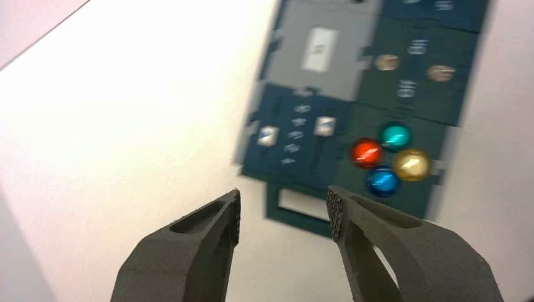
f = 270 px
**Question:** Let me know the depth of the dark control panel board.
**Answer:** The distance from the camera to the dark control panel board comes out to 0.286m.

